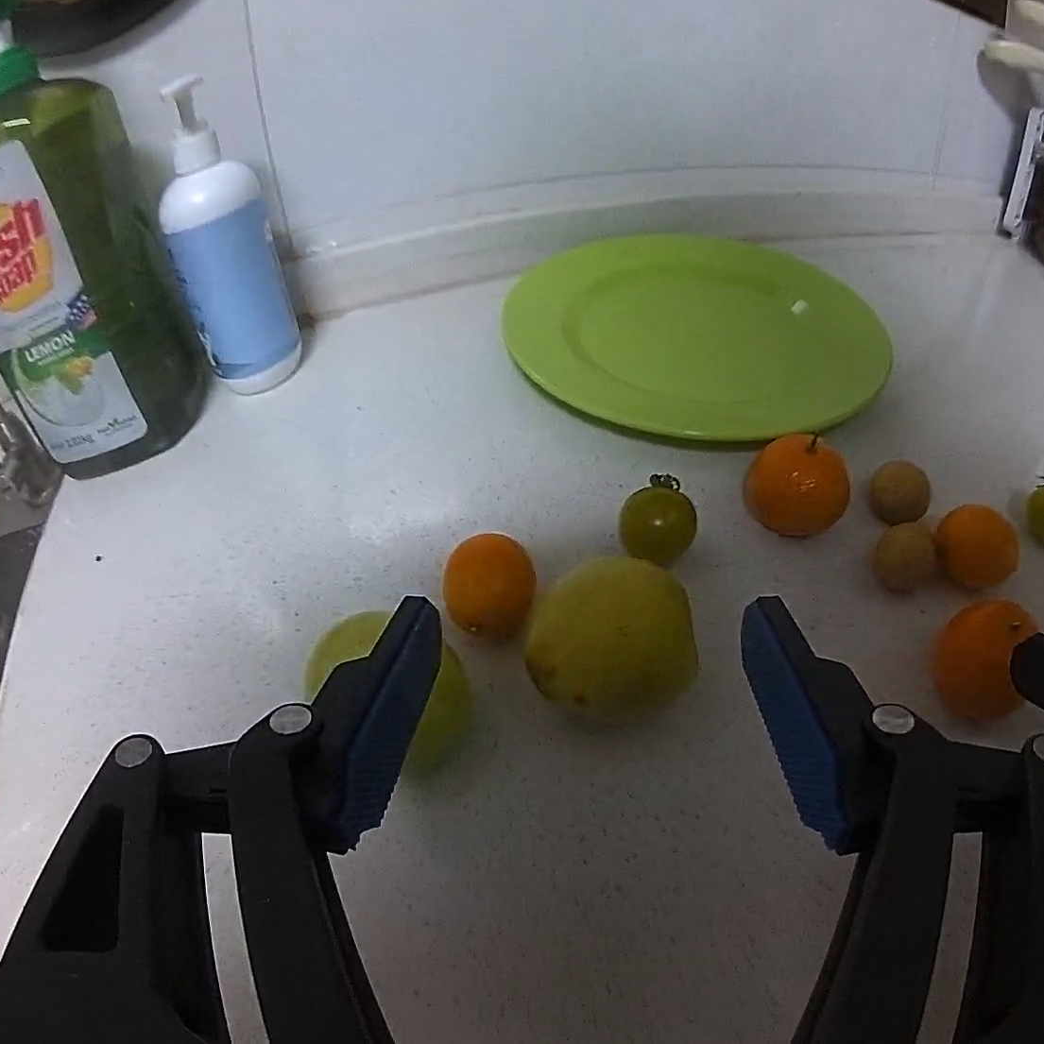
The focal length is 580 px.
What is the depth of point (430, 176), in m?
0.344
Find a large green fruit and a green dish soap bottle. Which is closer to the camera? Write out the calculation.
Large green fruit: at (609, 649), depth ≈ 14.6 cm
Green dish soap bottle: at (122, 320), depth ≈ 21.7 cm
Compare the depths: 14.6 < 21.7
Closer: large green fruit
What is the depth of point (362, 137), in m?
0.310
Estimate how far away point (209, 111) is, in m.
0.254
